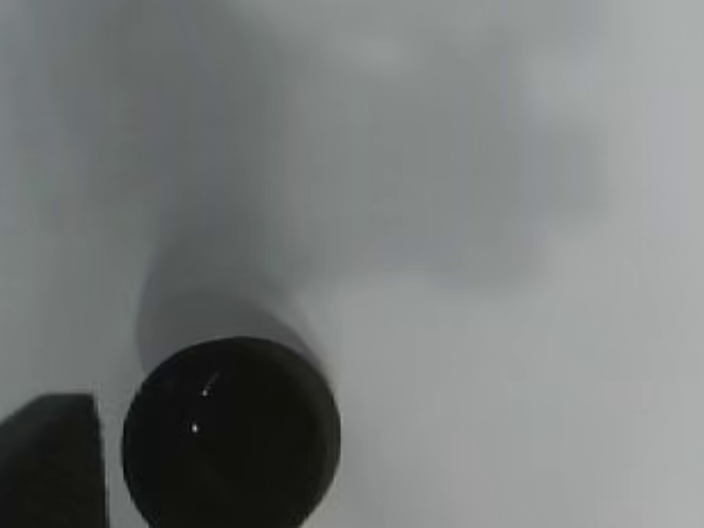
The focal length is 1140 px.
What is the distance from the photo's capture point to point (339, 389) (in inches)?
11.08

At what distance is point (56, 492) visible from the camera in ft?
0.364

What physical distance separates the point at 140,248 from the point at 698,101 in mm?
140

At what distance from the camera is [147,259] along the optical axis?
0.957 feet

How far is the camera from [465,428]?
274 mm

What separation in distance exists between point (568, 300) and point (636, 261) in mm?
18

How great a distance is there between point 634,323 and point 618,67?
5.9 centimetres

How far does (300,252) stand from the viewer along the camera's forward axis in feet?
0.923

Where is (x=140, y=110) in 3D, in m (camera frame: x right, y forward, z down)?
(-0.053, 0.289, -0.038)

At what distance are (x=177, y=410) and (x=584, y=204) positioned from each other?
105 millimetres

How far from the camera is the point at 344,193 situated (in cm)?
27.7

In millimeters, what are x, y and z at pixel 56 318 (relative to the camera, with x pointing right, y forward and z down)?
(-74, 299, 13)

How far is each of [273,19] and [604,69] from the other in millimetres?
82

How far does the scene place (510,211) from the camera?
10.50 inches

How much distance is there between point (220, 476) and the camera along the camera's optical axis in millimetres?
271

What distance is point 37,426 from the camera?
11.1 cm

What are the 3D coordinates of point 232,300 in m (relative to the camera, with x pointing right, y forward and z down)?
(-0.029, 0.287, 0.009)

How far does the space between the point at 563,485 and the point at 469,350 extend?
0.038 metres
